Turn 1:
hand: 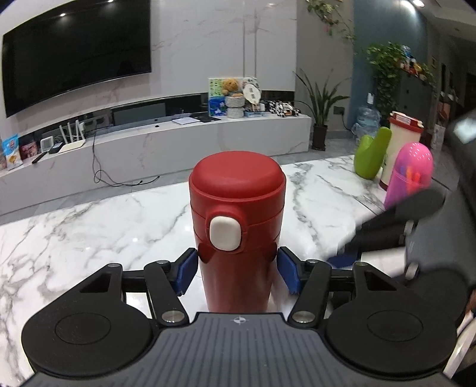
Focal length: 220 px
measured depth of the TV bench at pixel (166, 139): 132.3cm
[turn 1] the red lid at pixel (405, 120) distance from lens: 35.8cm
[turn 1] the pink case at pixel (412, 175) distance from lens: 32.0cm
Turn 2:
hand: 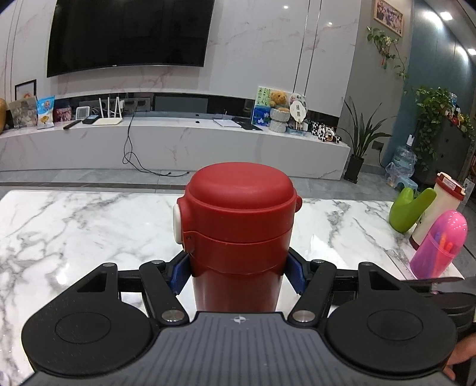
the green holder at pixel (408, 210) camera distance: 41.2cm
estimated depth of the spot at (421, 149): 180.9cm
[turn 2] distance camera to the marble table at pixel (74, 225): 31.6cm
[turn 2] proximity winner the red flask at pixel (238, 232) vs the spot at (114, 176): The red flask at pixel (238, 232)
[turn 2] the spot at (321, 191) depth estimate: 150.9cm
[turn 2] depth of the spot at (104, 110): 126.3cm
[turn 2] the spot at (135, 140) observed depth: 124.9cm
